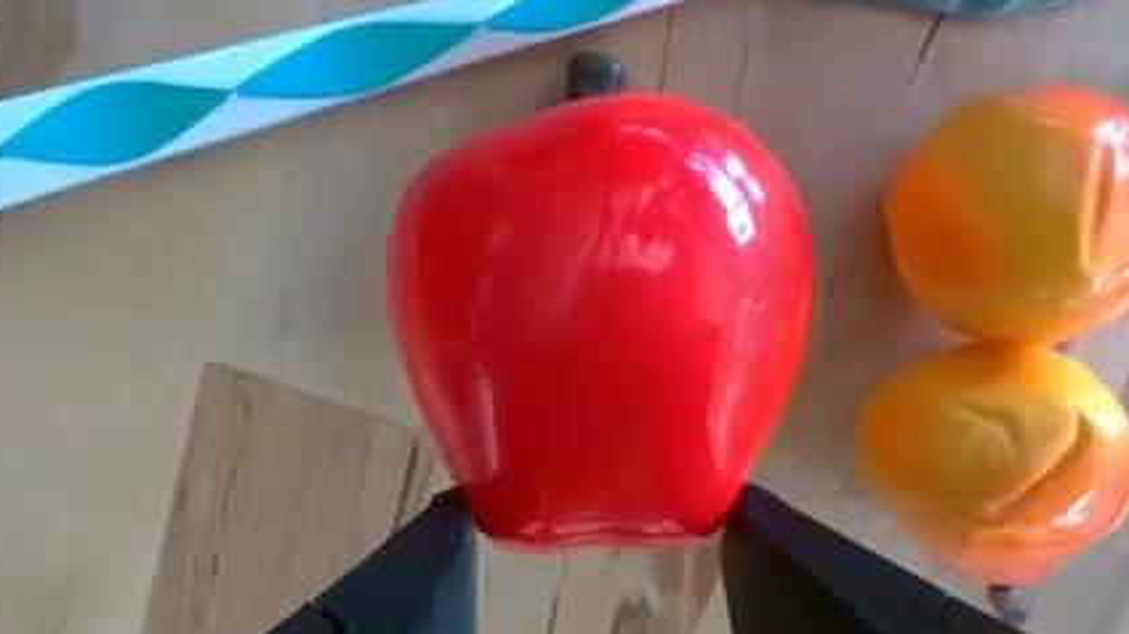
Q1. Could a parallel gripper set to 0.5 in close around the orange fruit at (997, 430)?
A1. Nope

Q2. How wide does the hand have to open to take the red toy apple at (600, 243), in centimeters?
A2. Just about 4.5 cm.

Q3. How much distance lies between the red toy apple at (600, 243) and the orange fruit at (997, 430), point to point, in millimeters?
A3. roughly 56 mm

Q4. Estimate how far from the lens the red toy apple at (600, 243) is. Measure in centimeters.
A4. It's about 8.6 cm away.

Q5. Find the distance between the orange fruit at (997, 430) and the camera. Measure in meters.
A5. 0.103 m or so.

